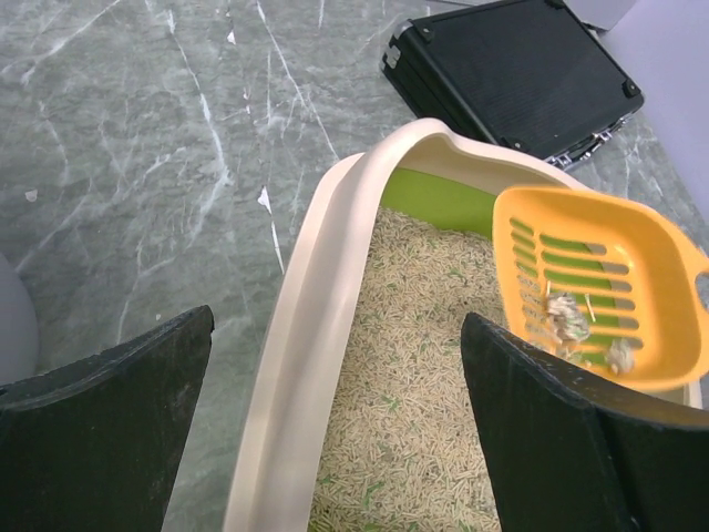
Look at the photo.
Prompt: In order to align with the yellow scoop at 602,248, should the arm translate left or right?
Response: Confirmed: right.

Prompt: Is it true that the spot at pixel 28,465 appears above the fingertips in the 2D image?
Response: No.

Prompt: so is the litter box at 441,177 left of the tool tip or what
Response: No

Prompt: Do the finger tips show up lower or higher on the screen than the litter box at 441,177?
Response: In the photo, the finger tips appear lower than the litter box at 441,177.

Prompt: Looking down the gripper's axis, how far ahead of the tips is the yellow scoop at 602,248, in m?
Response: Approximately 0.084 meters.

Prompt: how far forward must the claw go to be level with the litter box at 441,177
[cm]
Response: Something like 20.3 centimeters.

